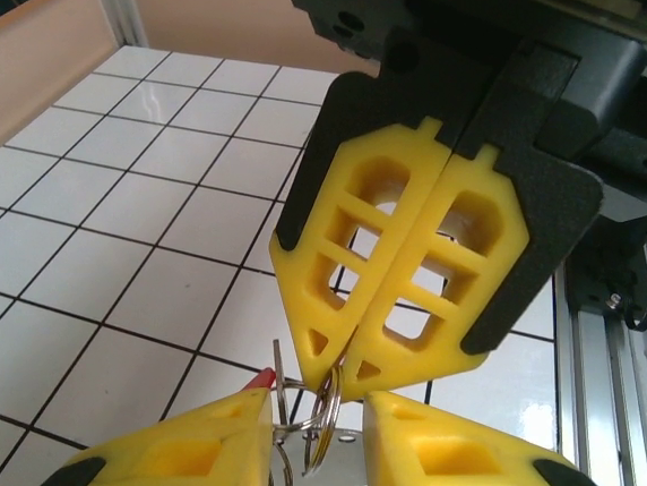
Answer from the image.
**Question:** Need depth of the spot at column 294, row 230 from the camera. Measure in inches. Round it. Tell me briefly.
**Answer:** 4 inches from the camera.

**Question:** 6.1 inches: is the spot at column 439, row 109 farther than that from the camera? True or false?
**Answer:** false

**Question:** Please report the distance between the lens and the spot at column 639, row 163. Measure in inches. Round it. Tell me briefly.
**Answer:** Depth: 4 inches.

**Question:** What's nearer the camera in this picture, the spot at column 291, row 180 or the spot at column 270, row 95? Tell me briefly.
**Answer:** The spot at column 291, row 180 sits closer.

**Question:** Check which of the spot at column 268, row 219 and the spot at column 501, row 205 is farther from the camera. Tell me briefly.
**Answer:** The more distant is the spot at column 268, row 219.

